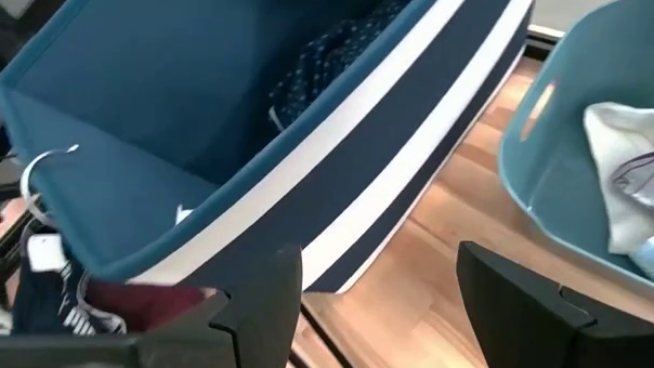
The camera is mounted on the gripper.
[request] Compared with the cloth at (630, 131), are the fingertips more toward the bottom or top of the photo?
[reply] bottom
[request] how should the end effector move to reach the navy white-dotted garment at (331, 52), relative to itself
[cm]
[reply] 3.5 cm to the left / 6.9 cm up / 32.8 cm forward
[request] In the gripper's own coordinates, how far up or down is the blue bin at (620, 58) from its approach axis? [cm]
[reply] 6.1 cm up
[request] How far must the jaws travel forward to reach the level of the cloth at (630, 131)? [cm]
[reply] 20.9 cm
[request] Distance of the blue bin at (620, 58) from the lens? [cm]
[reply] 29.0 cm
